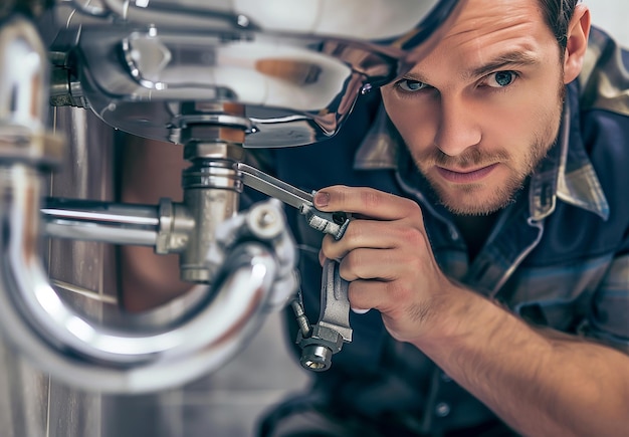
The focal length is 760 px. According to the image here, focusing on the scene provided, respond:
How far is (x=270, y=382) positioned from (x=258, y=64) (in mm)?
1134

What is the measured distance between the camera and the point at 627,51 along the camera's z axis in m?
0.93

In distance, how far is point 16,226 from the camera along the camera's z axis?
305mm

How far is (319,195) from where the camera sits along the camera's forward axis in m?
0.51

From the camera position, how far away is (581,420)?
2.52 feet

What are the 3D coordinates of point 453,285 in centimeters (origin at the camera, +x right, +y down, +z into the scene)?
(13, 6, 72)

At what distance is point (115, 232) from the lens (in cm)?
39

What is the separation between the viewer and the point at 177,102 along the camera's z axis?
0.38 metres

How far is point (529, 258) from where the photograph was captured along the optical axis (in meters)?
0.86

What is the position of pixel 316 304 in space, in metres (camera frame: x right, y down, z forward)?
(0.00, 0.10, 0.91)

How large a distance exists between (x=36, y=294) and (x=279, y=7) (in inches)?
6.4

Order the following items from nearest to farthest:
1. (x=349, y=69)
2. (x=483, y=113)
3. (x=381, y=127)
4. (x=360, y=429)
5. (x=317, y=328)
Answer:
(x=349, y=69) < (x=317, y=328) < (x=483, y=113) < (x=381, y=127) < (x=360, y=429)

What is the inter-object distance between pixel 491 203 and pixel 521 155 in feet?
0.21

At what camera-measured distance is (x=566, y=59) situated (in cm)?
75

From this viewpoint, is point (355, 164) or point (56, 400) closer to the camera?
point (56, 400)

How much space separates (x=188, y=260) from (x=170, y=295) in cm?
54

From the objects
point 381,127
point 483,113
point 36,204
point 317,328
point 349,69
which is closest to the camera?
point 36,204

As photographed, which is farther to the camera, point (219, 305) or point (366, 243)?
point (366, 243)

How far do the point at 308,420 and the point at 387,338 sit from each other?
20 cm

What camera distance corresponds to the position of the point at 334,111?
42 centimetres

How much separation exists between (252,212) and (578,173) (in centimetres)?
59

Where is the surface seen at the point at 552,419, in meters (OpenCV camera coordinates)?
(0.24, 0.20, 0.77)

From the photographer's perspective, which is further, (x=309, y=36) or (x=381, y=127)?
(x=381, y=127)
